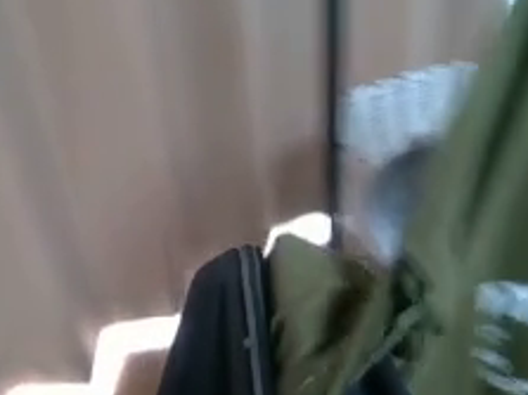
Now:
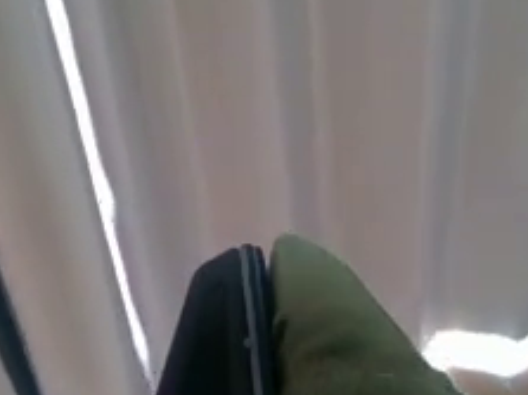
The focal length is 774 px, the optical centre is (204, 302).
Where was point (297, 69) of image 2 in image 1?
out of view
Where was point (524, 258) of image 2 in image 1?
[159, 251]
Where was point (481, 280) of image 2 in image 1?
[128, 281]
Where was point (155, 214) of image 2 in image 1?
out of view
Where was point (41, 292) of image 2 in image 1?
out of view
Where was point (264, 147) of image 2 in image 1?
out of view
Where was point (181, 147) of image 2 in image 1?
out of view
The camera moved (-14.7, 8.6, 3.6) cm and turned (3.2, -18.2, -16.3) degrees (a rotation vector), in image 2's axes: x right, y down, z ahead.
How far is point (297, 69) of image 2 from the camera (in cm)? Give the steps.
In image 1: out of view, so can't triangulate
Estimated depth ≈ 82.0 cm
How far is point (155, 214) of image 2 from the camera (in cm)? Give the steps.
In image 1: out of view, so can't triangulate
Estimated depth ≈ 88.8 cm
